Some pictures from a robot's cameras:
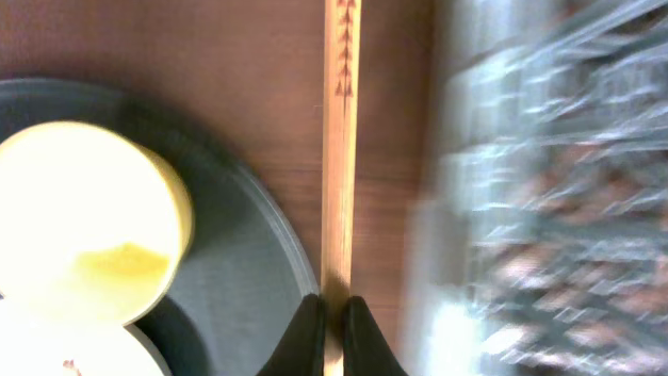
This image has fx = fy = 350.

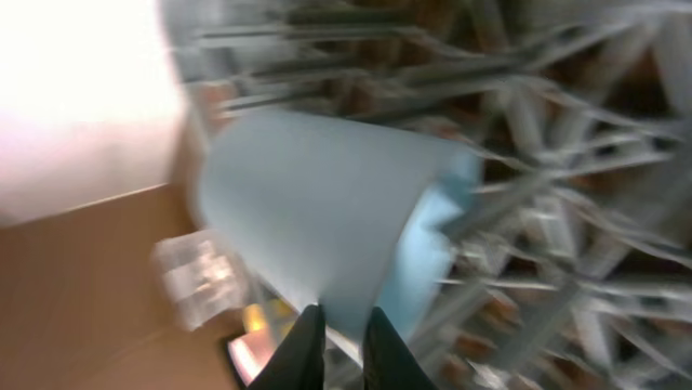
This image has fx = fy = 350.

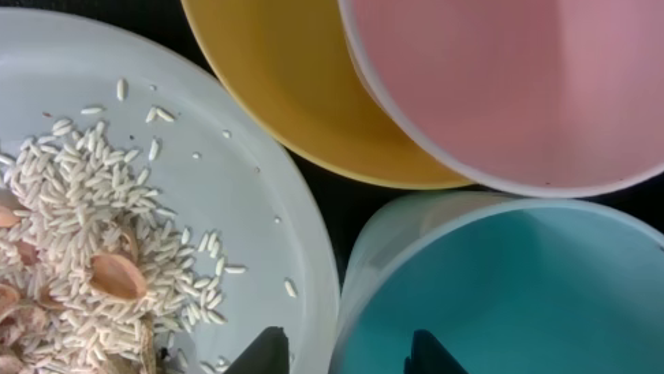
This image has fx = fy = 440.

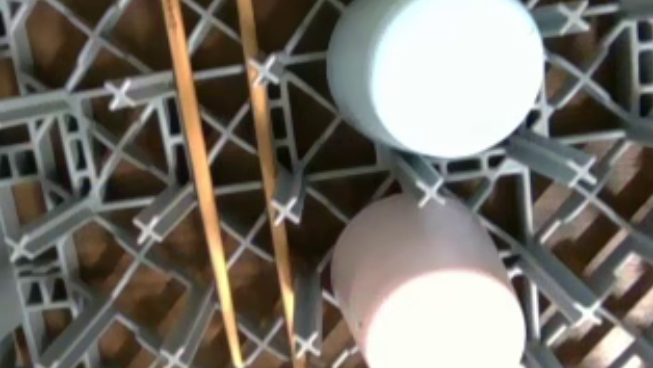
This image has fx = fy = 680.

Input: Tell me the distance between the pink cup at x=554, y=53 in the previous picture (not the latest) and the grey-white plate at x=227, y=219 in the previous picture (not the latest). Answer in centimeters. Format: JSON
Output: {"result_cm": 11.8}
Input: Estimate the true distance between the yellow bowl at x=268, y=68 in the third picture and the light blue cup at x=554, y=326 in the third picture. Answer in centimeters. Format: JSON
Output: {"result_cm": 12.0}
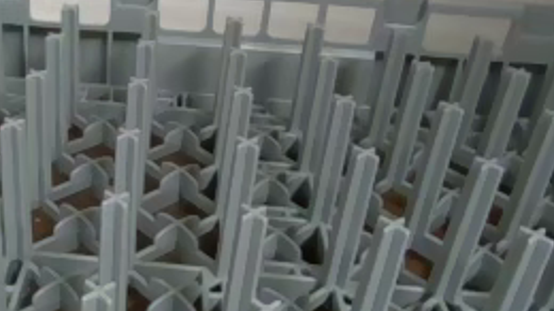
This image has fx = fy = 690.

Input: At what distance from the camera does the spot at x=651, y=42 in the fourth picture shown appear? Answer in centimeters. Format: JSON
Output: {"result_cm": 31.8}
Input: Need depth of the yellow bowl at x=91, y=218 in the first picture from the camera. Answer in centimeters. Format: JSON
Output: {"result_cm": 23.4}
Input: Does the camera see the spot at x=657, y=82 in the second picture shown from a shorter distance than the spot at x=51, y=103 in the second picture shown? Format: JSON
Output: {"result": true}
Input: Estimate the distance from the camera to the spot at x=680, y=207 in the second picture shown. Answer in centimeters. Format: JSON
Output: {"result_cm": 12.7}
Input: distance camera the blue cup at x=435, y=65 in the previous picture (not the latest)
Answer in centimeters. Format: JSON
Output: {"result_cm": 22.5}
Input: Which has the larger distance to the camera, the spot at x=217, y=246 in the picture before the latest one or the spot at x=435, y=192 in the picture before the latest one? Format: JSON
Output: {"result": "spot at x=217, y=246 in the picture before the latest one"}
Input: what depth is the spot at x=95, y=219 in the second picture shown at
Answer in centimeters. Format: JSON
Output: {"result_cm": 93.9}
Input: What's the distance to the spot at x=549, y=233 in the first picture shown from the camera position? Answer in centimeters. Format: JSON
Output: {"result_cm": 23.1}
